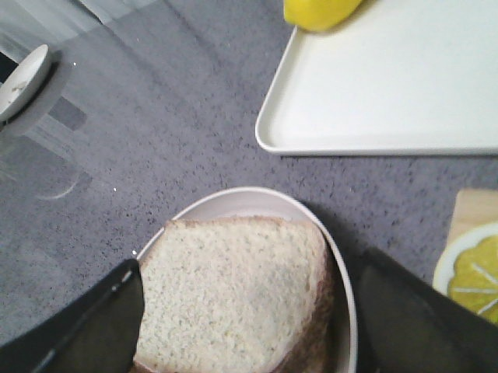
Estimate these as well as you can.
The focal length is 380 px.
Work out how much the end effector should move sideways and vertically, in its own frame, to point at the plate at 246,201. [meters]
left 0.004 m and down 0.042 m
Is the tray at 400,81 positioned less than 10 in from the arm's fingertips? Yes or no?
yes
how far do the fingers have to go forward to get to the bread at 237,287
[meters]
about 0.073 m
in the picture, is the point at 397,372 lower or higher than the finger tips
lower
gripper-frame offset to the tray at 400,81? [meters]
right 0.103 m, up 0.040 m and forward 0.178 m
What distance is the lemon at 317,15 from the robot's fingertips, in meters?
about 0.276 m
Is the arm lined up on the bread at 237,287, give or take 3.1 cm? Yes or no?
no
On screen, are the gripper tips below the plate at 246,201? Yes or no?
yes
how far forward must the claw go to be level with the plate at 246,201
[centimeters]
about 15.4 cm
